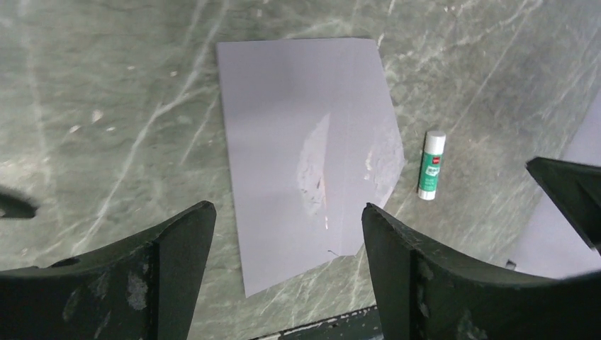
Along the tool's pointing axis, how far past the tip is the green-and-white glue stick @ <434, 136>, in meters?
~0.159m
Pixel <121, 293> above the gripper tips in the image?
no
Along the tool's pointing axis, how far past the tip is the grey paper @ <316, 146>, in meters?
~0.101m
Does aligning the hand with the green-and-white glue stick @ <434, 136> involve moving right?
yes
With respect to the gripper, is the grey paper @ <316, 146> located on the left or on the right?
right
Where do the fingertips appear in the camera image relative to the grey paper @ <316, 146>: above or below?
below
